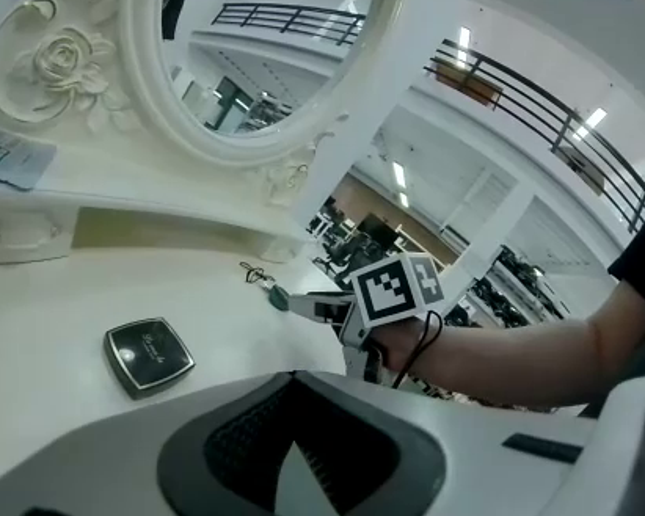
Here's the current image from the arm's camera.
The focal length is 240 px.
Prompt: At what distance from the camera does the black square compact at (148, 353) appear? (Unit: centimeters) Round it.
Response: approximately 16 cm

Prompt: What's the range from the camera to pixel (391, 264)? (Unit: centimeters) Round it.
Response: approximately 25 cm

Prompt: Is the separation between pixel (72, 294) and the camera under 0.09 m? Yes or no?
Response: no

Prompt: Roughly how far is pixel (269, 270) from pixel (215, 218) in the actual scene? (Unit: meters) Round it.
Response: approximately 0.22 m

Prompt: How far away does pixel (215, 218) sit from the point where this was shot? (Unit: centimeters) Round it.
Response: approximately 33 cm

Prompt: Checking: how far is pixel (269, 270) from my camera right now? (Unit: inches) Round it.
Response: approximately 21 in

